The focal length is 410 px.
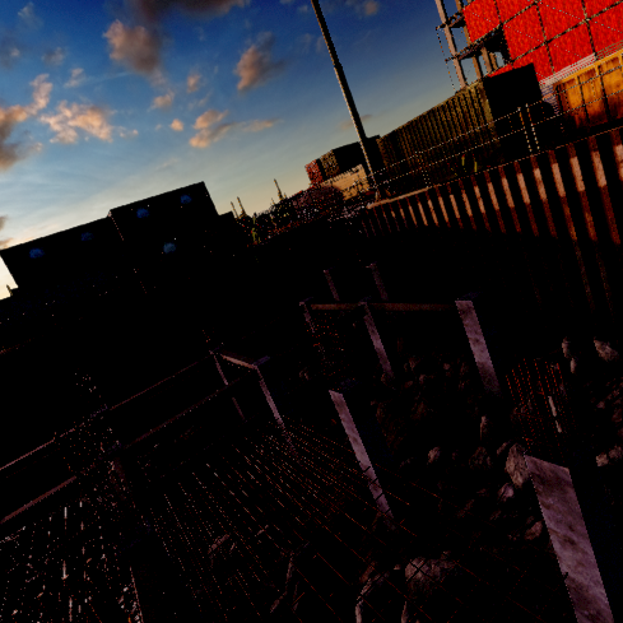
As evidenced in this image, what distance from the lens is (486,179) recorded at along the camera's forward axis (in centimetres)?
1214

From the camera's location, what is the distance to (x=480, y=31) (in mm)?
44406

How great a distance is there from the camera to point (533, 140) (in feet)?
42.0

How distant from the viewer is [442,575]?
8.38 m

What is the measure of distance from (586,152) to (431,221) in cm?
561

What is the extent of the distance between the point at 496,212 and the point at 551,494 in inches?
365

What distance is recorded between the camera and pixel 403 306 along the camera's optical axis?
1461cm

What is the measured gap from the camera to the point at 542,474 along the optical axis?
5427mm

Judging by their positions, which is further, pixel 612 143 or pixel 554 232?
pixel 554 232

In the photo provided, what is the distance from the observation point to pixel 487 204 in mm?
12481

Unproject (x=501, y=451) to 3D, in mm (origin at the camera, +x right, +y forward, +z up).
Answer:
(5146, 10856, -3708)

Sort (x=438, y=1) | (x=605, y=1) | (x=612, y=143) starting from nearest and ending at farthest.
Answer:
(x=612, y=143)
(x=605, y=1)
(x=438, y=1)

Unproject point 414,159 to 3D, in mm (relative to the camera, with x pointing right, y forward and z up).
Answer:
(4244, 15836, 6129)

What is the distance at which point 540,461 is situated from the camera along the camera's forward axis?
17.5 ft

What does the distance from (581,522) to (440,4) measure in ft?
202

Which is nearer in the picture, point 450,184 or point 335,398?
point 335,398

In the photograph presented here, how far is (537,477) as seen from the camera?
5526 millimetres

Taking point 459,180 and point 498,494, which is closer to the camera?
point 498,494

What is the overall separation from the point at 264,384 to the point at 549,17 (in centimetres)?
4830

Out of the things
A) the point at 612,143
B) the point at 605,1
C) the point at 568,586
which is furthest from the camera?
the point at 605,1

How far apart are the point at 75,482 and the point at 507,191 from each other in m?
14.6

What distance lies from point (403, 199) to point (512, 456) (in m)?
9.58

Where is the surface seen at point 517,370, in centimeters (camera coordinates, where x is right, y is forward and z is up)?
(671, 1286, -184)
